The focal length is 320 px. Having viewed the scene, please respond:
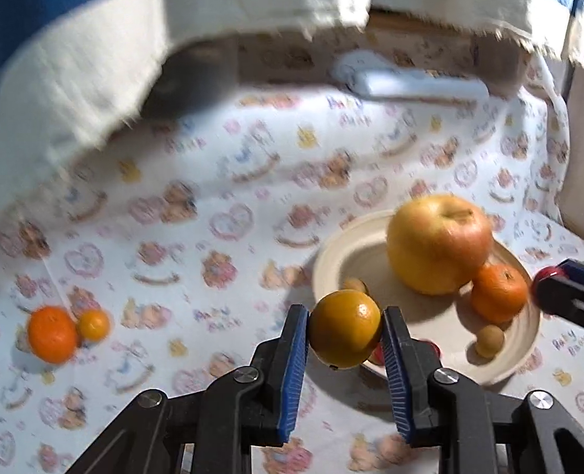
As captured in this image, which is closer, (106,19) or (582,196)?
(106,19)

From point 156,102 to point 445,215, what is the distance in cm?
23.5

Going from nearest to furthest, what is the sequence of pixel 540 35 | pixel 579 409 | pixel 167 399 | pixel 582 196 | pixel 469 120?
pixel 167 399 < pixel 579 409 < pixel 540 35 < pixel 469 120 < pixel 582 196

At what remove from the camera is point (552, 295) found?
0.116 m

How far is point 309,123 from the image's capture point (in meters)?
0.233

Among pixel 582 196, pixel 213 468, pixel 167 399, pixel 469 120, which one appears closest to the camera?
pixel 213 468

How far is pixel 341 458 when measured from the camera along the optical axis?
164 mm

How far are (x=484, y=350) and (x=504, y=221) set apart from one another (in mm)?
226

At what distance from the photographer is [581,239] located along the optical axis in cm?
32.3

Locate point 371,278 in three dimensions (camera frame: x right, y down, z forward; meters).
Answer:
(0.069, 0.037, 0.274)

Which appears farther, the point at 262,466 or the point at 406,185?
the point at 406,185

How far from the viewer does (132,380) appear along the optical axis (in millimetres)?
210

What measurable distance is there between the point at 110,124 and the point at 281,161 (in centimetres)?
15.6

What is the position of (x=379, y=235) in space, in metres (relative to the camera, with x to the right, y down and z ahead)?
(0.084, -0.001, 0.304)

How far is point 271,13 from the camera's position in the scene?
14.3 centimetres

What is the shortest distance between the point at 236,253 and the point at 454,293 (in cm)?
19.5

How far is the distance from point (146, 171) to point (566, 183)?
0.528 metres

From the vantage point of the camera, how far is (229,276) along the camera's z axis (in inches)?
11.09

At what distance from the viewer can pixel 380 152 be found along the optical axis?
0.894 ft

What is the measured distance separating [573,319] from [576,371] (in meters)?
0.154

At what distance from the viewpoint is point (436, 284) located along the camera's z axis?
0.743 feet

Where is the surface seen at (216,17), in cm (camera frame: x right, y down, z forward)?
(-4.8, -12.3, 14.9)

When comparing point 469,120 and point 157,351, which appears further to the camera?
point 469,120
